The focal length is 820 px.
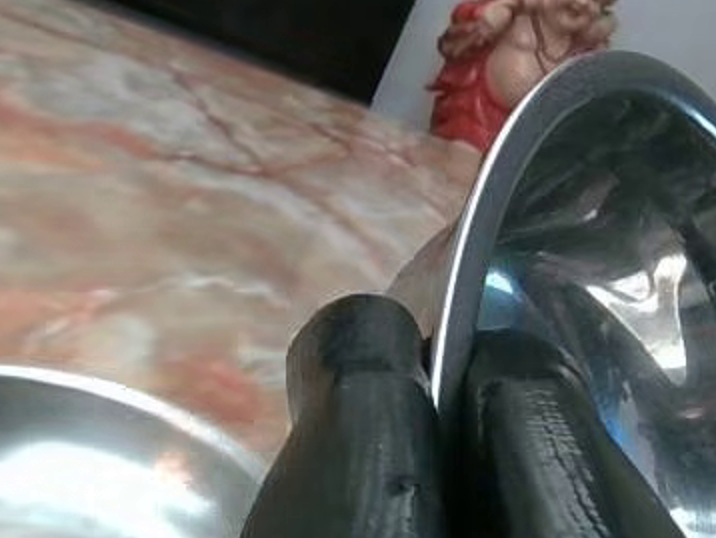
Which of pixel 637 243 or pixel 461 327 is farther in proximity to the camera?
pixel 637 243

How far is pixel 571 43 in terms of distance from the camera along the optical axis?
1.388 m

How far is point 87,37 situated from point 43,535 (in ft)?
2.009

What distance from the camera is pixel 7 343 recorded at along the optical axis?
337 millimetres

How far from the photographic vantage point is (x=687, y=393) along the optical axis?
0.622 feet

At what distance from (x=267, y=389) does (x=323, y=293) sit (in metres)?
0.122

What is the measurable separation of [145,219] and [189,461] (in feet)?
0.781

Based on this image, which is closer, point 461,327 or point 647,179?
point 461,327

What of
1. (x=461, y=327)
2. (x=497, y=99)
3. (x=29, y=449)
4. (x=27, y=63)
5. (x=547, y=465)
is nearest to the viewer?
(x=547, y=465)

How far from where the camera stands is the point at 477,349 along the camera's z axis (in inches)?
3.58

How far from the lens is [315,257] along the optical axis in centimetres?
53.8

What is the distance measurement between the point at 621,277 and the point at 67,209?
357 mm

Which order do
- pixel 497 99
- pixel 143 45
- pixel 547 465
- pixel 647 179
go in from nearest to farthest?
pixel 547 465, pixel 647 179, pixel 143 45, pixel 497 99

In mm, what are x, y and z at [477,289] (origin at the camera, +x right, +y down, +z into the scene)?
(14, 2, 93)

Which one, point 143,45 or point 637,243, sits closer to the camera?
point 637,243

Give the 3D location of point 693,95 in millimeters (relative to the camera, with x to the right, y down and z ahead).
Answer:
(64, -33, 152)

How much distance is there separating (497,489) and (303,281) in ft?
1.417

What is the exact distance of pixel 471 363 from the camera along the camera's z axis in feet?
0.291

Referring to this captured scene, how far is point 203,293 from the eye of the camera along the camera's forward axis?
1.434 ft

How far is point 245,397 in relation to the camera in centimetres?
37.3

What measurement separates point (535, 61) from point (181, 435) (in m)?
1.198

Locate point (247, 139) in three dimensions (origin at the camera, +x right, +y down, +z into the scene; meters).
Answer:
(-0.096, -0.112, 0.691)

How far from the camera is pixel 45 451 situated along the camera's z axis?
0.265 metres
